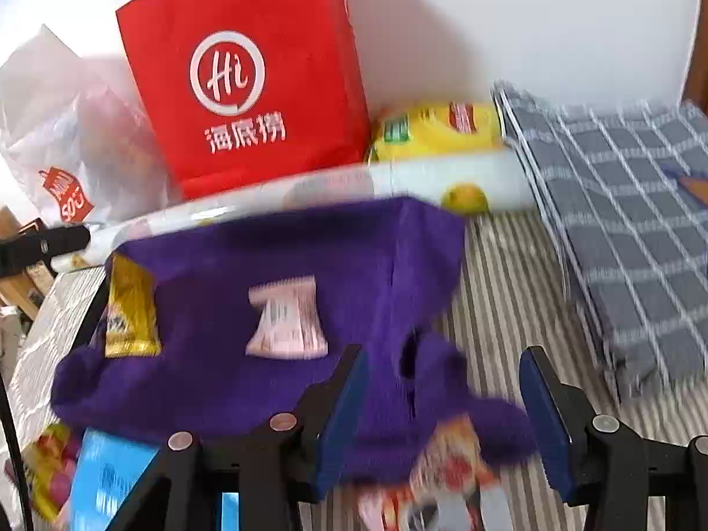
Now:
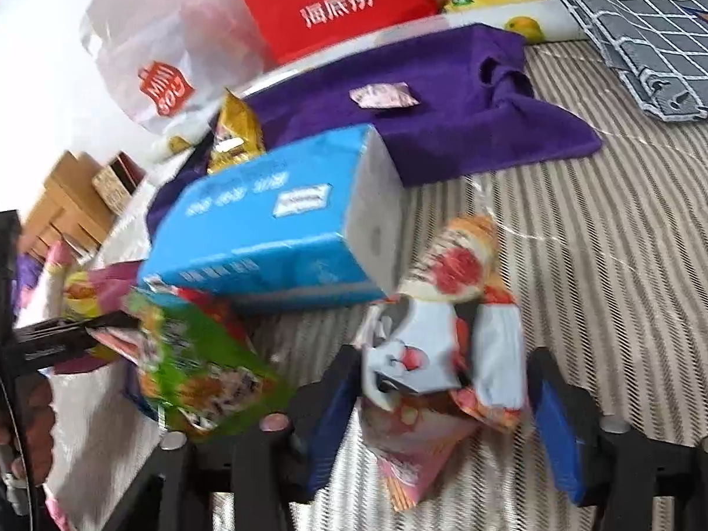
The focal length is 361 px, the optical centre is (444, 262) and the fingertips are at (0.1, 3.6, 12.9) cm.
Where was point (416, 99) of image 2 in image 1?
[323, 335]
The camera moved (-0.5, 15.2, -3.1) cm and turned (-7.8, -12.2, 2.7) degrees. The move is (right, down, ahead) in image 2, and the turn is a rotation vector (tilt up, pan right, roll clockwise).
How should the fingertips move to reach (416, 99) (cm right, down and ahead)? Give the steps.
Same point in image 1: (323, 335)
Lens distortion: too large to triangulate
Estimated depth: about 27.1 cm
Right of the camera: about -2.3 cm
Down from the camera: about -13.3 cm
From the fingertips = (right, down, depth) - fingertips = (-2.3, -13.3, 27.1) - (0.1, 3.6, 12.9) = (-2.4, -16.9, 14.2) cm
Between the fingers? no
